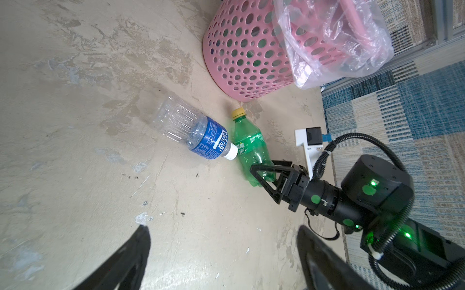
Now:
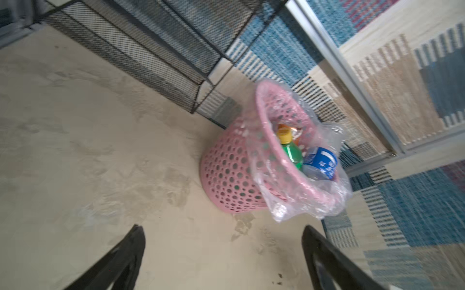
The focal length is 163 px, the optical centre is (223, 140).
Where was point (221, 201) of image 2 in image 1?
[229, 82]
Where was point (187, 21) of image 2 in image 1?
out of view
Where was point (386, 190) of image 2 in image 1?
[407, 87]
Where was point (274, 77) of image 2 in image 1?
out of view
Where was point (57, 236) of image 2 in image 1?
[36, 88]
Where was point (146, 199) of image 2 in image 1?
[141, 69]
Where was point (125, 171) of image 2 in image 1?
[107, 30]
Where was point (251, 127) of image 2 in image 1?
out of view
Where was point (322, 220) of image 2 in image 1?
[326, 126]
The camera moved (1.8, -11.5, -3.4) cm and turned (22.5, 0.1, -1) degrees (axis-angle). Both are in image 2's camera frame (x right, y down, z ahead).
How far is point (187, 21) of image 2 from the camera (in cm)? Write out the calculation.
In image 1: out of view, so can't triangulate
Estimated depth ≈ 38.4 cm
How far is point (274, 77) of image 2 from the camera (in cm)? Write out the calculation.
In image 1: out of view, so can't triangulate
Estimated depth ≈ 48.9 cm
